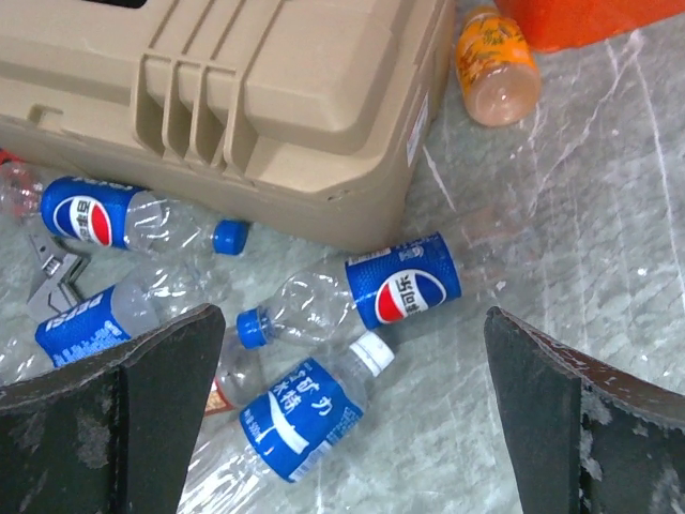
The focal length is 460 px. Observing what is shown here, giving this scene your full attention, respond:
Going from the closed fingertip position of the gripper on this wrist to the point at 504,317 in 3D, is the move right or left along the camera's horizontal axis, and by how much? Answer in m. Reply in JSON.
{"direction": "right", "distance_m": 0.043}

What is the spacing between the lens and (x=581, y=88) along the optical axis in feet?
1.374

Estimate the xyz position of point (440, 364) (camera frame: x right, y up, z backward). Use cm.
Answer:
(7.8, -8.5, -36.3)

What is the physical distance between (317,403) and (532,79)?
300 millimetres

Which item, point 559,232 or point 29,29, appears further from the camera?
point 559,232

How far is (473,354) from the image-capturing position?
0.360 meters

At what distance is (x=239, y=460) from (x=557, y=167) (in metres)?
0.351

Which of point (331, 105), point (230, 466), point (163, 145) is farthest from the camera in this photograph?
point (230, 466)

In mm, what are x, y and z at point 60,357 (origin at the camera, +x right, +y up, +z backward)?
(-228, -81, -386)

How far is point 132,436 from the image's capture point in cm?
9.6

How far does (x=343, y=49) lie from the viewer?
0.685 ft

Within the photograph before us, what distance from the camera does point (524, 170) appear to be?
40.3 centimetres

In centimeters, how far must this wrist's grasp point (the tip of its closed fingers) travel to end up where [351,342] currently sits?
21.0

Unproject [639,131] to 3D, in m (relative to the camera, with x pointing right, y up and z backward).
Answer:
(0.265, 0.112, -0.394)

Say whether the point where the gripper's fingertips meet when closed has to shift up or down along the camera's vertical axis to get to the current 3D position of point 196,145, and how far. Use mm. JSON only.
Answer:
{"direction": "up", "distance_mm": 72}

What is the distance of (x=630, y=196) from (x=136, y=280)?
0.413 meters

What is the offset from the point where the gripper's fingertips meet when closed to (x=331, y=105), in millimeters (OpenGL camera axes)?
(-8, 85, -55)

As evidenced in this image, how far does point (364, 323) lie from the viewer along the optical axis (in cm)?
34.1

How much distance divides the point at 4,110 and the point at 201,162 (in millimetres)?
139

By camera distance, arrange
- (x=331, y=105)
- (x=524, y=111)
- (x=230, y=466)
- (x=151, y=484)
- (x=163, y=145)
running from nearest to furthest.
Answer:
(x=151, y=484)
(x=331, y=105)
(x=163, y=145)
(x=230, y=466)
(x=524, y=111)

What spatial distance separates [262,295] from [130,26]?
0.233 m

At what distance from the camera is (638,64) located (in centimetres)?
41.6

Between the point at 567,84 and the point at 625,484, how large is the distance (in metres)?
0.443

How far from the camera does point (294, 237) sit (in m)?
0.425

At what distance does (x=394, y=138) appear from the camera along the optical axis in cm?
22.8

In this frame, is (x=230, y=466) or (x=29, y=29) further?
(x=230, y=466)

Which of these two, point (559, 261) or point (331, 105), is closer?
point (331, 105)
